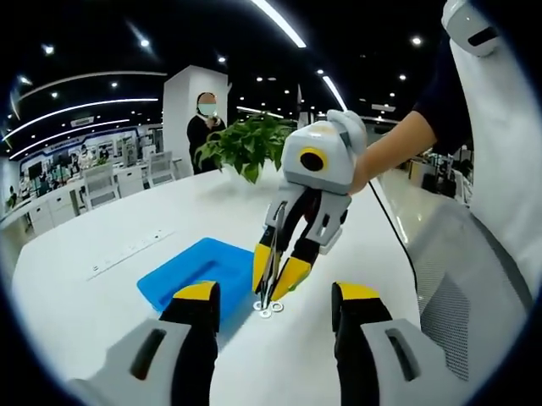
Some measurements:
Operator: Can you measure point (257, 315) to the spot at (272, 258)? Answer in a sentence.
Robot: That's roughly 0.119 m.
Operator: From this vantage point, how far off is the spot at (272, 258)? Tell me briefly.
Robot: Maybe 0.166 m.
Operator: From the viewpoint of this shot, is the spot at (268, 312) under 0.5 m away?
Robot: Yes.
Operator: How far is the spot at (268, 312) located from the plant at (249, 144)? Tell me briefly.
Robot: Best guess: 0.529 m.
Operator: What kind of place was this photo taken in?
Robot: It looks like a large, open indoor office or lab with bright strip lights on a dark ceiling.
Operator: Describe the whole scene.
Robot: A hand-held gripper with yellow-tipped fingers reaches down to some small metal rings on a white table, next to a blue tray. A leafy green plant sits further back, and someone wearing a face mask stands behind the table. Desks and chairs fill the room in the background.
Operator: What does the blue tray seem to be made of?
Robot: Plastic
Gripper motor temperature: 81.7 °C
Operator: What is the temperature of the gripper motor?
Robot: The gripper motor temperature is 81.7 °C.
